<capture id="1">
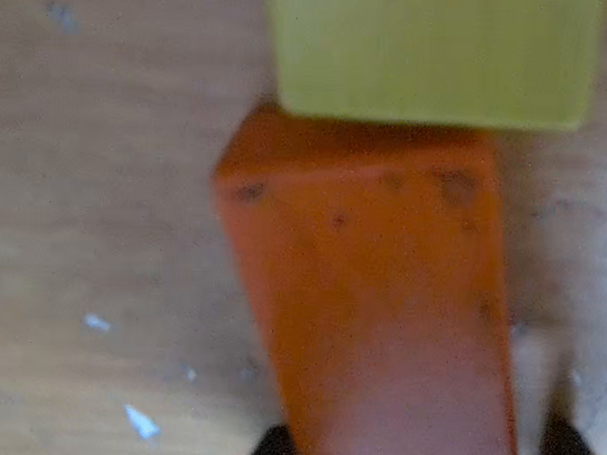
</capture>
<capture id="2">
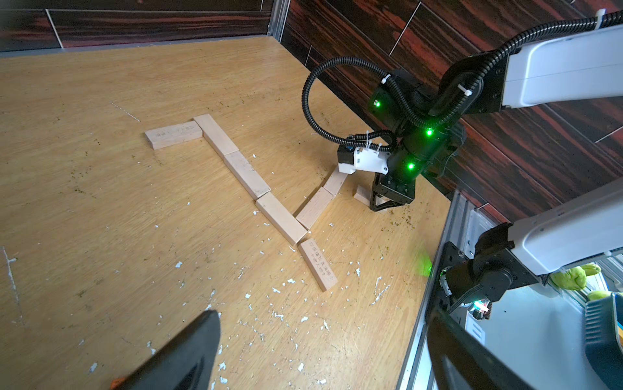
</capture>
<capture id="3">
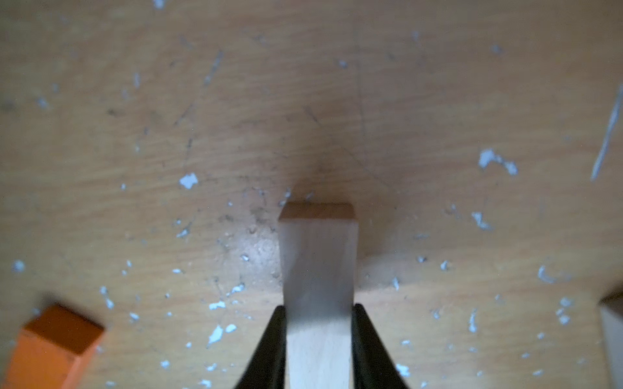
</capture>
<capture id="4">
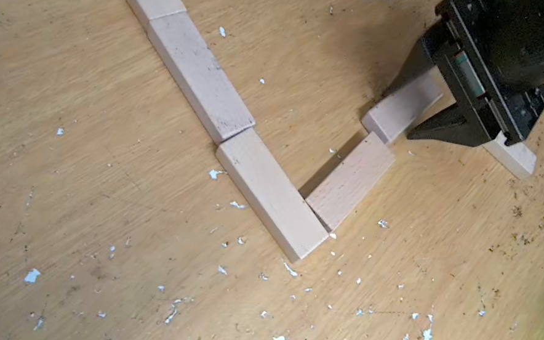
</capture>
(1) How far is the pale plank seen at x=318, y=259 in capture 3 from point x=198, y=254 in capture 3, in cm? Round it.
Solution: 6 cm
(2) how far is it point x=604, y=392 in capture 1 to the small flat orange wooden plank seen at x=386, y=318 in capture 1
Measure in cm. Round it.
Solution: 4 cm
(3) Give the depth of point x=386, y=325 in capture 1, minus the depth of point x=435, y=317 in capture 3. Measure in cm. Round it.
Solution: -4 cm
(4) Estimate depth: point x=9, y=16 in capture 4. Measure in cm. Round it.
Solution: 29 cm
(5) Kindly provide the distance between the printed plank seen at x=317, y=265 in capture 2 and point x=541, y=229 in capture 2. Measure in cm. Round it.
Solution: 31 cm
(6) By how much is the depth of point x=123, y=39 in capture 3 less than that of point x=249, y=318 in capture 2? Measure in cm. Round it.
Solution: 20 cm
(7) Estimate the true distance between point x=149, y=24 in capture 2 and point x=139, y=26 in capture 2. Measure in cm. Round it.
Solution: 2 cm
